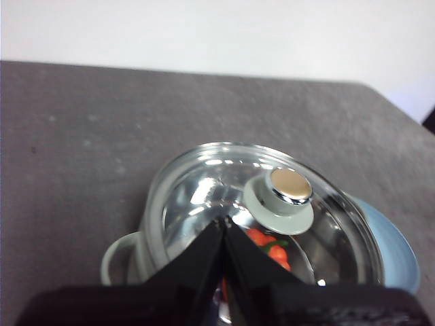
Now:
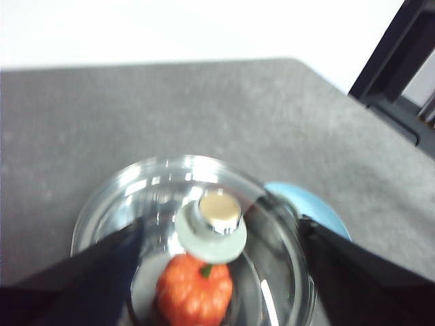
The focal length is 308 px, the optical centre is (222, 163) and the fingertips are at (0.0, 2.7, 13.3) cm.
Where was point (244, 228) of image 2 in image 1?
[311, 209]
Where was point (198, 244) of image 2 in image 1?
[265, 213]
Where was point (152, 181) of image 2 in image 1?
[225, 160]
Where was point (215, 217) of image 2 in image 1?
[286, 189]
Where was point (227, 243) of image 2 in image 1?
[293, 218]
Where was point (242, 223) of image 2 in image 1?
[310, 205]
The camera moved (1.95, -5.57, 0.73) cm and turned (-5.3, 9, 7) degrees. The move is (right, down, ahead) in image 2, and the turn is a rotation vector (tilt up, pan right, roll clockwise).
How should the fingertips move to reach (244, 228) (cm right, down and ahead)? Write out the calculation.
In image 1: (311, 209)
Lens distortion: small
With the camera's turn undone = (311, 209) rotated by (5.3, -9, -7) degrees = (263, 171)
Parallax in y = 171 - 228 = -57 px
Pixels from centre = 171 - 163 = 8 px
Depth = (focal length * move down - pixels from centre * move ahead) / parallax = (308 * (-5.57) - 8 * 0.73) / (-57) = (-1715.56 - 5.84) / (-57) = -1721.4 / (-57) = 30.2 cm
Right of the camera = (x - centre x) * depth / focal length = (244 - 222) * 30.2 / 308 = 2.2 cm
Down from the camera = (y - centre y) * depth / focal length = (228 - 163) * 30.2 / 308 = 6.4 cm
Offset = (right, down, depth) - fingertips = (2.2, 6.4, 30.2) - (0.0, 2.7, 13.3) = (2.2, 3.7, 16.9) cm
Between the fingers? no
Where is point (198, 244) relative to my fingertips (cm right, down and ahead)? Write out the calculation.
In image 1: (265, 213)
Lens distortion: small
With the camera's turn undone = (265, 213) rotated by (5.3, -9, -7) degrees = (220, 181)
Parallax in y = 181 - 244 = -63 px
Pixels from centre = 181 - 163 = 18 px
Depth = (focal length * move down - pixels from centre * move ahead) / parallax = (308 * (-5.57) - 18 * 0.73) / (-63) = (-1715.56 - 13.14) / (-63) = -1728.7 / (-63) = 27.4 cm
Right of the camera = (x - centre x) * depth / focal length = (198 - 222) * 27.4 / 308 = -2.1 cm
Down from the camera = (y - centre y) * depth / focal length = (244 - 163) * 27.4 / 308 = 7.2 cm
Offset = (right, down, depth) - fingertips = (-2.1, 7.2, 27.4) - (0.0, 2.7, 13.3) = (-2.1, 4.5, 14.1) cm
Between the fingers? no
